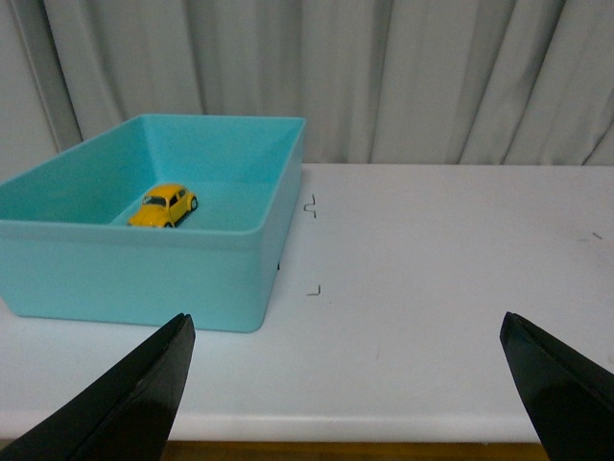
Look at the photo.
### Depth to the beetle, please. I need it in metres. Don't guess: give "none" if it isn't shown.
approximately 0.462 metres

### If you stretched a string from the surface at (457, 53) straight to the surface at (325, 92), how long would it be? I need it in metres.
approximately 0.193 metres

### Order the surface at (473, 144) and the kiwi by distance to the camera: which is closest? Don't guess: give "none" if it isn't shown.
none

